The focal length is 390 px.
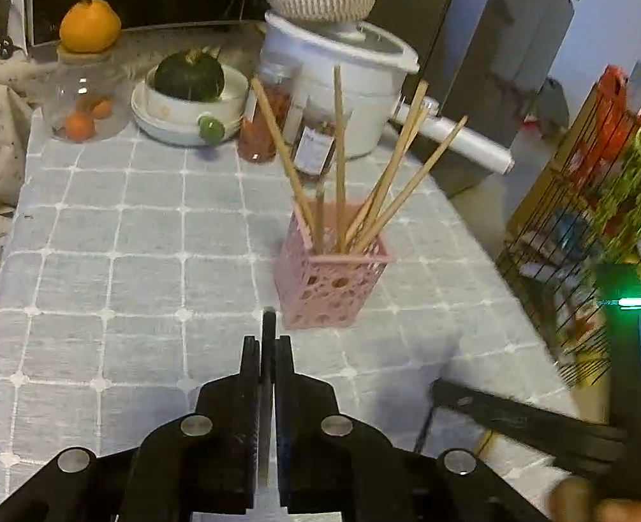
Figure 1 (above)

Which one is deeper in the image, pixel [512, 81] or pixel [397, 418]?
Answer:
pixel [512, 81]
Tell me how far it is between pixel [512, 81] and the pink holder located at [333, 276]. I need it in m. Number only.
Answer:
0.92
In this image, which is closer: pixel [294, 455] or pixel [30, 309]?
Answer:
pixel [294, 455]
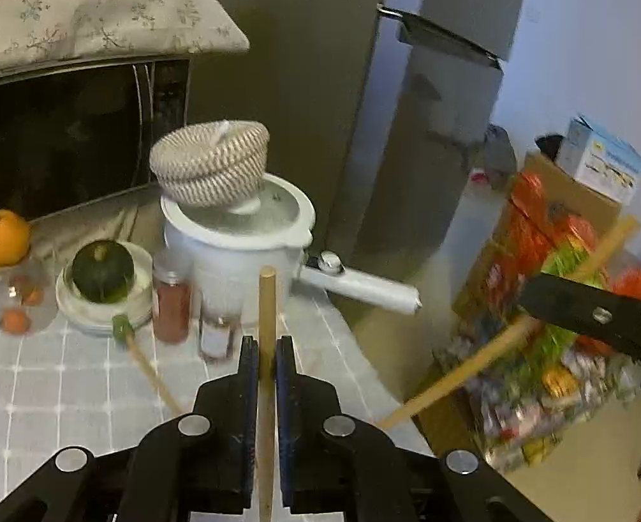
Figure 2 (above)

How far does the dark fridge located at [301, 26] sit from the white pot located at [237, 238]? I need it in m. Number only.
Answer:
0.45
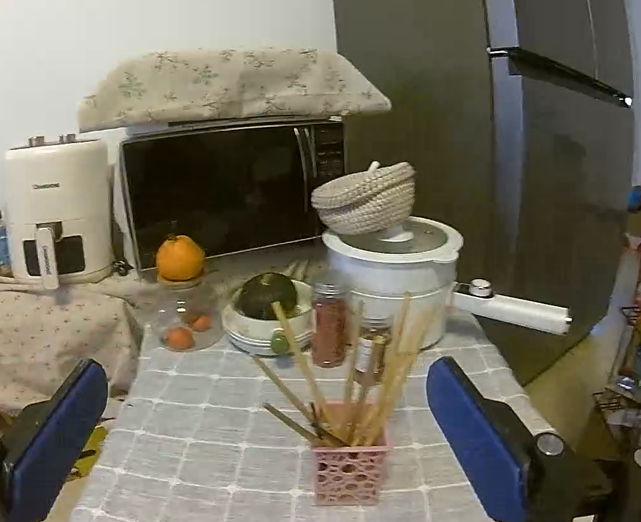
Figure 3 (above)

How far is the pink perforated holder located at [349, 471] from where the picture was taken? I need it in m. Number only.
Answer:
0.35
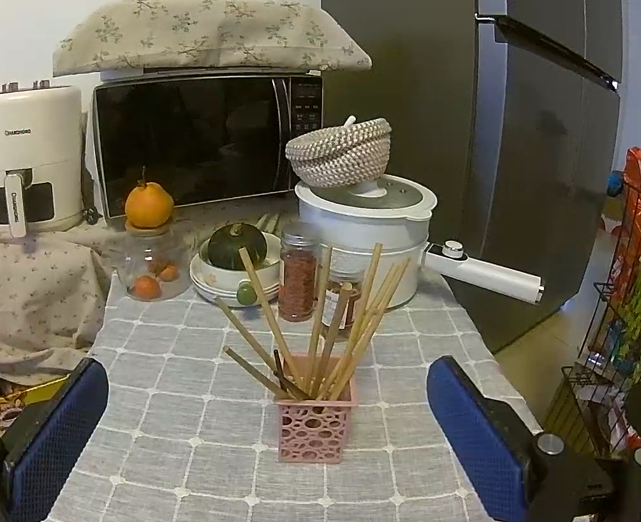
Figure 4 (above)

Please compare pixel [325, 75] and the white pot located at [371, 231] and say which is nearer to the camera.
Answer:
white pot located at [371, 231]
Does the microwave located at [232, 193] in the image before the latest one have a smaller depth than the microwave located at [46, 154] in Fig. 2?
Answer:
nope
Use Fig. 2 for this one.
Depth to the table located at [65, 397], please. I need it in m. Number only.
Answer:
0.43
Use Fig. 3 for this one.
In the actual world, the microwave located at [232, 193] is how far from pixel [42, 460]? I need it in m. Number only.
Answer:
0.69
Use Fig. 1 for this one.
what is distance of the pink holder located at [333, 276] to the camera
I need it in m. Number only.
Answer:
0.32
